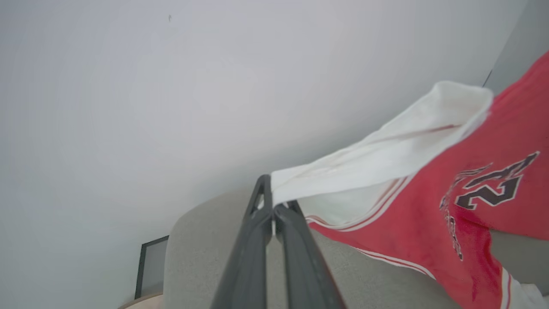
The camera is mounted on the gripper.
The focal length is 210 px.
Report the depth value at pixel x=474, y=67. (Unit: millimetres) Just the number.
513

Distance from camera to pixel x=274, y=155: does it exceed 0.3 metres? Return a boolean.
true

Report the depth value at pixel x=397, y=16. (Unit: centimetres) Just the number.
39.6

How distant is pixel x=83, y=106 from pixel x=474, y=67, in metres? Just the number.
0.907

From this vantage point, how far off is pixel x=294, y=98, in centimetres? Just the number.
48.2

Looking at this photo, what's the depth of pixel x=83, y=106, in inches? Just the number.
16.0

